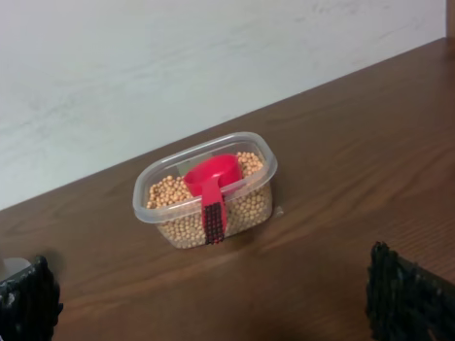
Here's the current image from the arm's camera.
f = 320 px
[request] How far ahead of your fingertips is the red scoop seen at (217, 173), counting only the way the gripper faces?
[reply] 23.8 cm
[request] How far left or right should I steer the arm to line up with the red scoop seen at (217, 173)?
[reply] right: 1.3 cm
